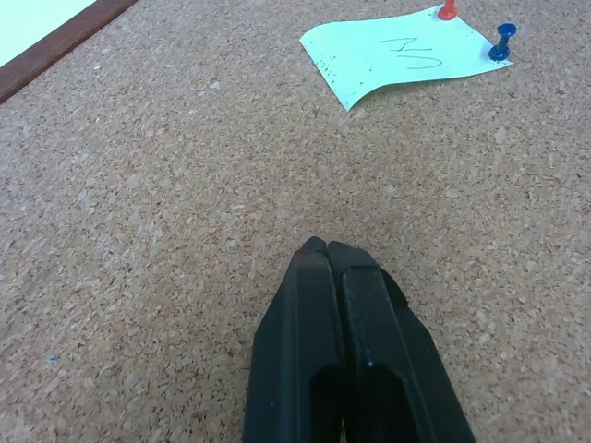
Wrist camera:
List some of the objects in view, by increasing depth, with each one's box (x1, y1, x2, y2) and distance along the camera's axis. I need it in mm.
1. blue push pin: [488, 23, 516, 61], 146 mm
2. green paper note: [300, 6, 512, 111], 151 mm

